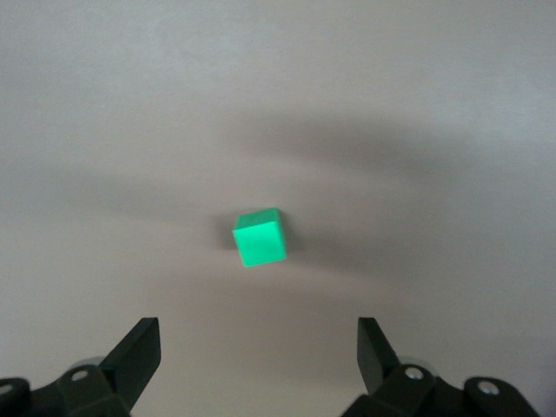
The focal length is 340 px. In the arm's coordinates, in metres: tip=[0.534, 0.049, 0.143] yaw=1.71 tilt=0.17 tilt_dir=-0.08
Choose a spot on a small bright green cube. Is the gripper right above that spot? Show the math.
Small bright green cube: pixel (257, 232)
Spot straight below the gripper: (271, 259)
Gap right in the picture ≈ -0.010 m
Gap up in the picture ≈ 0.024 m
Picture right, in the arm's axes = (cos(yaw), sin(yaw)) = (cos(1.71), sin(1.71)) = (-0.139, 0.990)
Picture up, in the arm's axes = (-sin(yaw), cos(yaw)) = (-0.990, -0.139)
Move = gap right × picture right + gap up × picture up = -0.010 × (-0.139, 0.990) + 0.024 × (-0.990, -0.139) = (-0.022, -0.013) m
Target = tip + move = (0.534, 0.049) + (-0.022, -0.013) = (0.512, 0.036) m
Length of the move = √((-0.022)² + (-0.013)²) = 0.026 m
Lined up (within 0.02 m)? 0.026 ≥ 0.02, so no
